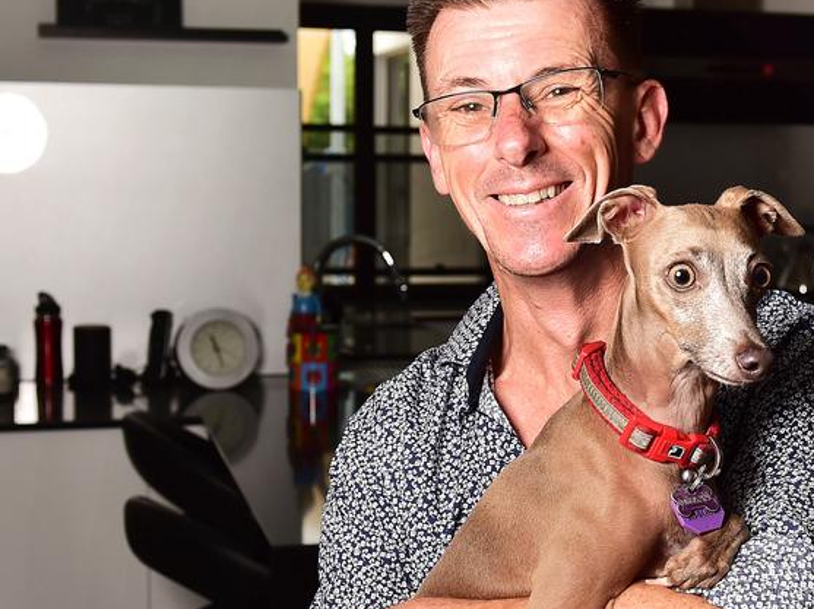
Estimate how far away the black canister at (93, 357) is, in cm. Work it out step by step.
Edge pixels: (92, 324), (89, 391)
True span ≈ 20.1 cm
Span in pixels = √((92 − 89)² + (391 − 324)²) = 67 px
Focal length ≈ 1300 px
Distance from the camera = focal length × true span / span in pixels = 1300 × 20.1 / 67 = 390.0 cm
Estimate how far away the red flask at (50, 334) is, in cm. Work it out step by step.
Edge pixels: (47, 292), (48, 389)
True span ≈ 28.7 cm
Span in pixels = √((48 − 47)² + (389 − 292)²) = 97 px
Distance from the camera = focal length × true span / span in pixels = 1300 × 28.7 / 97 = 384.6 cm
